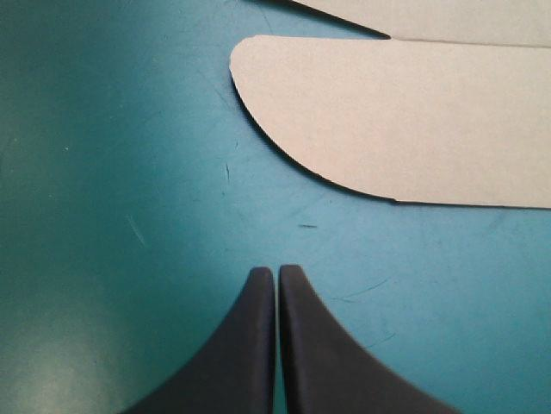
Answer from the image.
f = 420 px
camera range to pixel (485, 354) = 20.5 cm
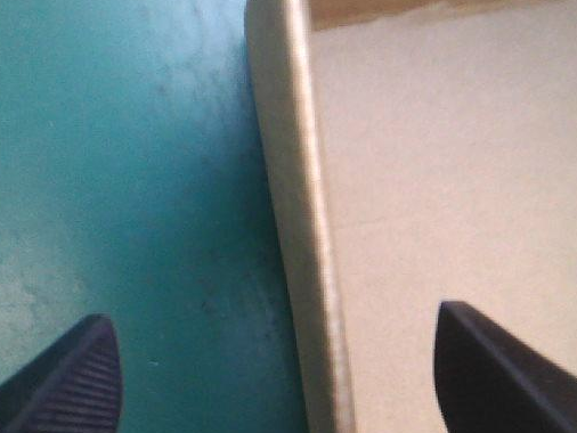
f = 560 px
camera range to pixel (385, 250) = 20.6 cm
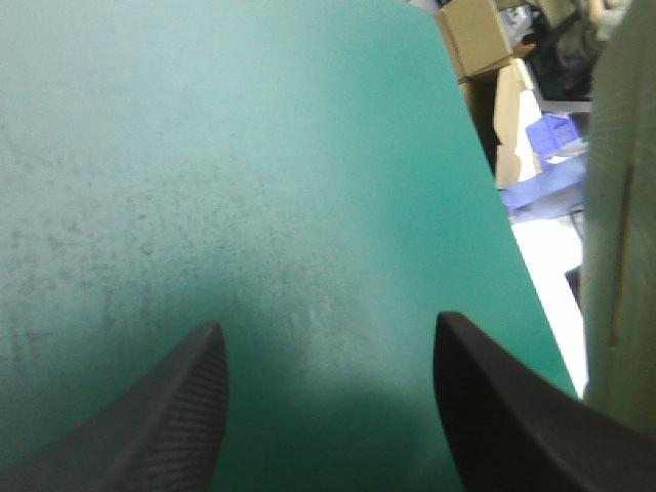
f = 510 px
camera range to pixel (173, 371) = 9.1 cm
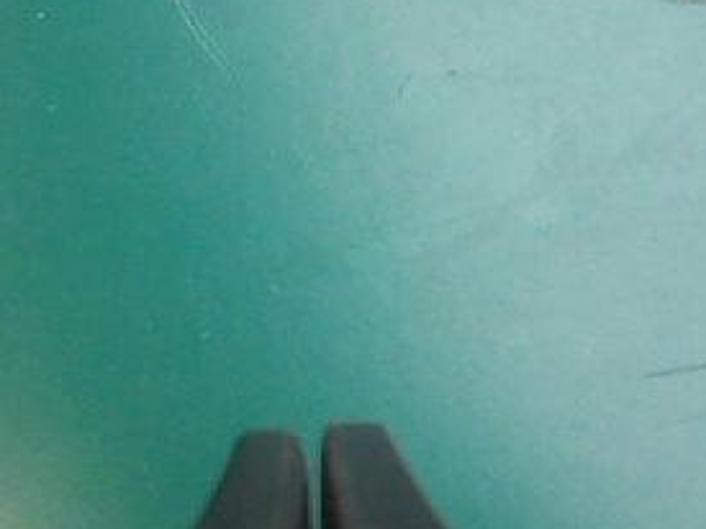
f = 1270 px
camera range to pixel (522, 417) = 21.0 cm
